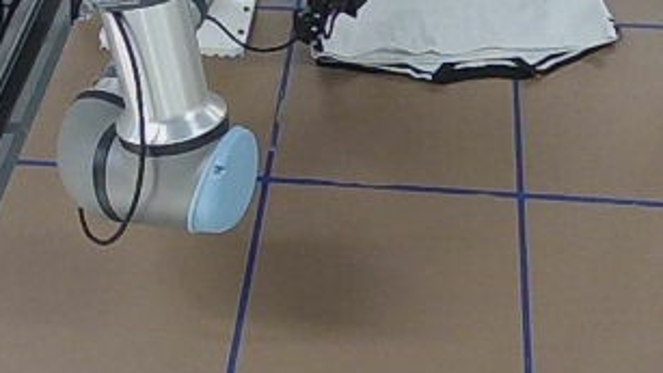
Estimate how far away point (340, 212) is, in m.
1.222
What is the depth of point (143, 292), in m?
1.143
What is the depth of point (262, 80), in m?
1.380
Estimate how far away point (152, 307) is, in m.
1.125
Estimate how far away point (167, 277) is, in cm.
115.2
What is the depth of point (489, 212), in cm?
122.4
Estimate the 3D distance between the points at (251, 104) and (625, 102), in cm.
63.2
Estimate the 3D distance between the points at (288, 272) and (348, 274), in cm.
8.8
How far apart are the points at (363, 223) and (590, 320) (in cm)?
35.9
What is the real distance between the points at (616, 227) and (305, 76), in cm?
57.8
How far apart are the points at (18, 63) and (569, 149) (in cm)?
189.6
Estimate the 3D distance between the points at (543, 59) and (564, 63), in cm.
3.8
